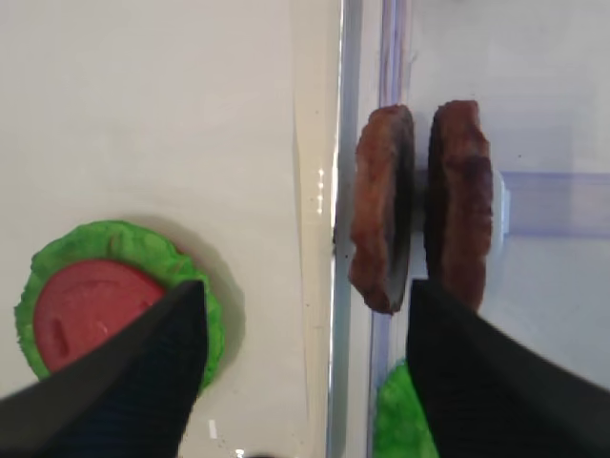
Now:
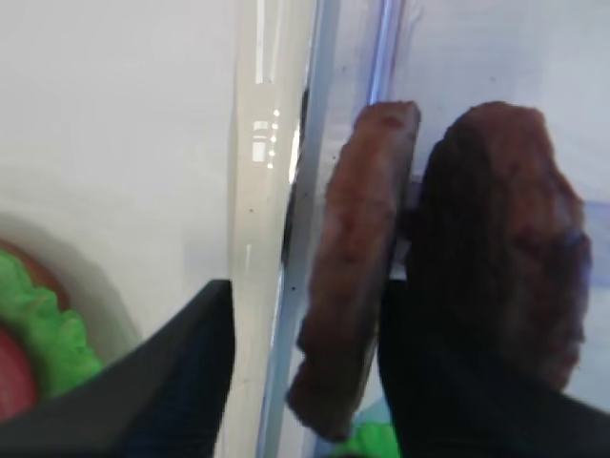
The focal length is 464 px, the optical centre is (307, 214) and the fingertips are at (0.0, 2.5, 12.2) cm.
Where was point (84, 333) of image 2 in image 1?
[208, 286]
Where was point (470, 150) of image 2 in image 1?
[436, 130]
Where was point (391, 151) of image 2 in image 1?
[390, 124]
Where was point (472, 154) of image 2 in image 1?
[436, 132]
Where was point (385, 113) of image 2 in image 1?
[387, 109]
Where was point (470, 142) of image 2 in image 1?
[436, 126]
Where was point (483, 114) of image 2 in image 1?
[444, 108]
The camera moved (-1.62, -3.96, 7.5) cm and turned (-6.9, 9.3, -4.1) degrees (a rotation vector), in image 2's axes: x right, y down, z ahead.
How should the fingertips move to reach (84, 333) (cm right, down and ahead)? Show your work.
Same point in image 1: (208, 286)
Lens distortion: small
With the camera's turn undone = (208, 286) rotated by (6.9, -9.3, 4.1) degrees = (124, 221)
Shift in y = 221 - 333 = -112 px
Pixels from centre = 221 - 214 = 7 px
Depth = (focal length * move down - pixels from centre * move ahead) / shift = (464 * (-3.96) - 7 * 7.5) / (-112) = (-1837.44 - 52.5) / (-112) = -1889.94 / (-112) = 16.9 cm
Right of the camera = (x - centre x) * depth / focal length = (84 - 307) * 16.9 / 464 = -8.1 cm
Down from the camera = (y - centre y) * depth / focal length = (333 - 214) * 16.9 / 464 = 4.3 cm
Offset = (right, down, depth) - fingertips = (-8.1, 4.3, 16.9) - (0.0, 2.5, 12.2) = (-8.1, 1.8, 4.7) cm
Between the fingers? no
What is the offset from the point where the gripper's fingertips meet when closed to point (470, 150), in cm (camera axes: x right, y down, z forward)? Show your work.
Same point in image 1: (436, 130)
Lens distortion: small
With the camera's turn undone = (436, 130) rotated by (6.9, -9.3, 4.1) degrees = (368, 81)
Shift in x = 368 - 470 = -102 px
Pixels from centre = 368 - 307 = 61 px
Depth = (focal length * move right - pixels from centre * move ahead) / shift = (464 * (-1.62) - 61 * 7.5) / (-102) = (-751.68 - 457.5) / (-102) = -1209.18 / (-102) = 11.9 cm
Right of the camera = (x - centre x) * depth / focal length = (470 - 307) * 11.9 / 464 = 4.2 cm
Down from the camera = (y - centre y) * depth / focal length = (150 - 214) * 11.9 / 464 = -1.6 cm
Offset = (right, down, depth) - fingertips = (4.2, -1.6, 11.9) - (0.0, 2.5, 12.2) = (4.2, -4.1, -0.3) cm
Between the fingers? no
